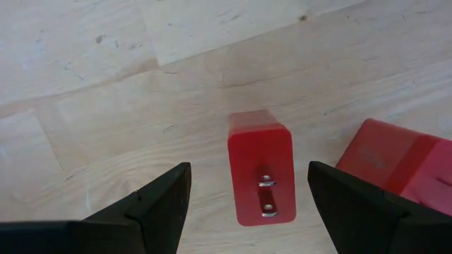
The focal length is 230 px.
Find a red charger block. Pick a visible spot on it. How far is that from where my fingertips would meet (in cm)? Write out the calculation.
Where the fingertips would meet: at (249, 169), depth ≈ 11.0 cm
Red charger block: at (259, 140), depth ≈ 9.6 cm
Ahead = object depth − fingertip depth = 9.6 − 11.0 = -1.4 cm
Right of the fingertips ≈ 0.3 cm
Down from the fingertips ≈ -1.4 cm
Straight-line distance = √(ahead² + right² + down²) = √((-1.4)² + 0.3² + (-1.4)²) = 2.0 cm
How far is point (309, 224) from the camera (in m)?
0.171
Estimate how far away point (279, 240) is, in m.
0.175
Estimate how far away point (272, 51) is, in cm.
14.1
